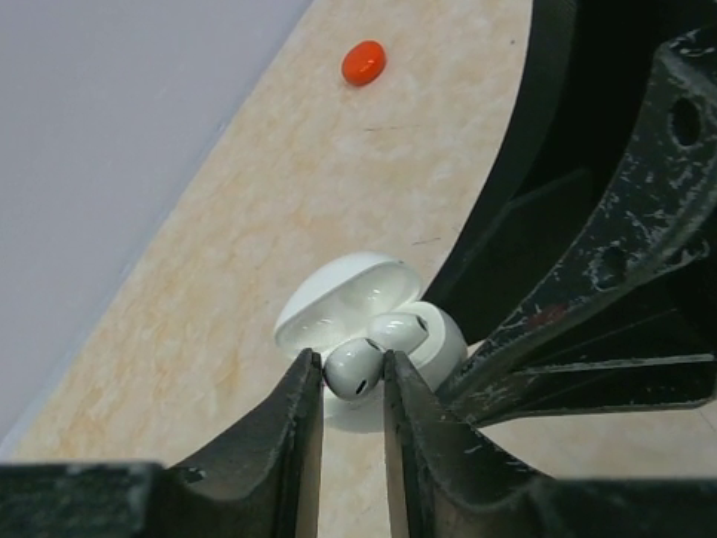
<question>Relative to the camera, what is the 3D location of the white earbud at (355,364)? Give three values in m along the axes x forward, y right, z up.</question>
<answer>(0.148, 0.001, -0.018)</answer>
